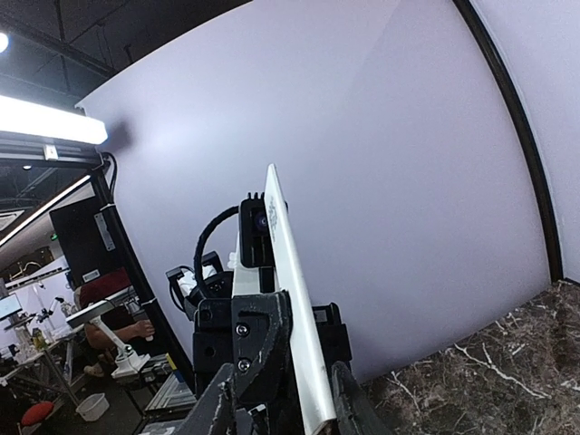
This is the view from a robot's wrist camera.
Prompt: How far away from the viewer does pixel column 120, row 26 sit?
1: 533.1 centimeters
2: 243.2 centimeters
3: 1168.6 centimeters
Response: 2

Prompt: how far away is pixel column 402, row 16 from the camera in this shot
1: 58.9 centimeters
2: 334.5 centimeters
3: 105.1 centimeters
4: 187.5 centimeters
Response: 1

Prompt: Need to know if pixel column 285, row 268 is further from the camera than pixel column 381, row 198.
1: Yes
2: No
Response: 2

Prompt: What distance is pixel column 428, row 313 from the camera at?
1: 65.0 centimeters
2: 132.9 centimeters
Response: 1

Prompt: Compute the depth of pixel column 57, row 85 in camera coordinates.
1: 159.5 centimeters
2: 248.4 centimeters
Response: 2

